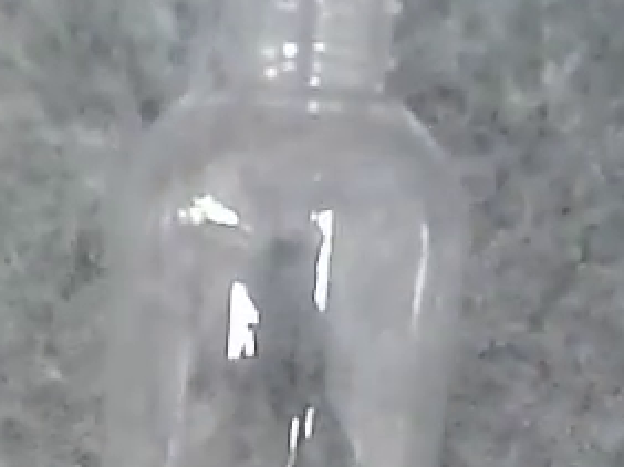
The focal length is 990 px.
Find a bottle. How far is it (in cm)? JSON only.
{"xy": [290, 237], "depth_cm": 12.5}
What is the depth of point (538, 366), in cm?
14.5
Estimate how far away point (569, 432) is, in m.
0.150
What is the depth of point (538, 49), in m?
0.130
